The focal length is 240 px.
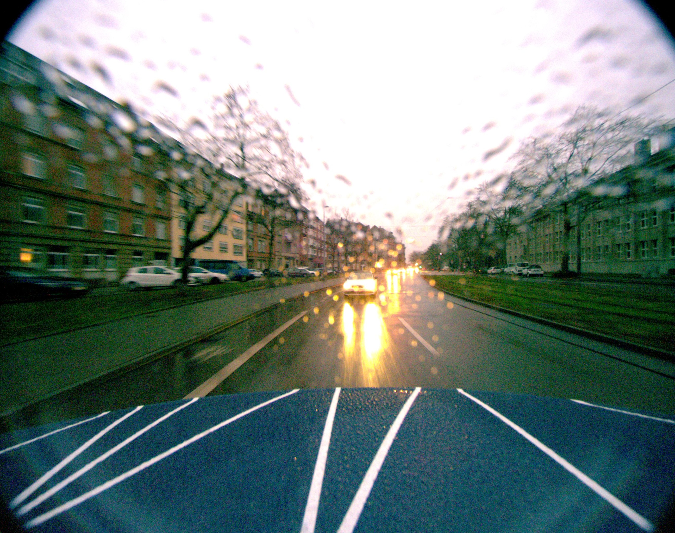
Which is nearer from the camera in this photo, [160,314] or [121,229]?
[160,314]

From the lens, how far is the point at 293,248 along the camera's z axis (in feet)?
184

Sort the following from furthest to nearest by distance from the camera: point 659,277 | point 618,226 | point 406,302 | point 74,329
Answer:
point 618,226 > point 659,277 > point 406,302 > point 74,329

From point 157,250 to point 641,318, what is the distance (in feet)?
113

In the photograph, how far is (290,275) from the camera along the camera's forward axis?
3254 centimetres

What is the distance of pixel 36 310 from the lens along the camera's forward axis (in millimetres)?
7825

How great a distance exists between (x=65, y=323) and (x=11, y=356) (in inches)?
93.3

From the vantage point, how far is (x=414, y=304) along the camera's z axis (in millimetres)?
10425

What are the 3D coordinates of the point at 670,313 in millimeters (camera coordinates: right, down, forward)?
(9460, 1258, 6757)

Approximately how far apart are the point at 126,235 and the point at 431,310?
28.5m

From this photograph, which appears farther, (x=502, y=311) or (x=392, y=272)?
(x=392, y=272)

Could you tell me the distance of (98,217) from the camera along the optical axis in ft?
69.0

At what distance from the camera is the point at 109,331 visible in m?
6.14

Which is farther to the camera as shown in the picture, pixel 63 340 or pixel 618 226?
pixel 618 226

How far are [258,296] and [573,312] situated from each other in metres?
13.3

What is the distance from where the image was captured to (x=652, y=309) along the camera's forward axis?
741 centimetres

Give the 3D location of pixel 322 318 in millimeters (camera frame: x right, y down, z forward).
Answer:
(-576, 1724, 8351)

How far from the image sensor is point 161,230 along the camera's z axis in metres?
26.7

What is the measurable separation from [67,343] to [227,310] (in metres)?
4.38

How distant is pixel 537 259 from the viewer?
165 feet

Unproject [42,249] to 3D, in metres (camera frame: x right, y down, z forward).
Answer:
(-22.44, -1.47, 17.95)

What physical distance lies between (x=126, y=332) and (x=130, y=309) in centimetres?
322

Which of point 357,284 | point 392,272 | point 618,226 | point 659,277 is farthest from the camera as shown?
point 392,272
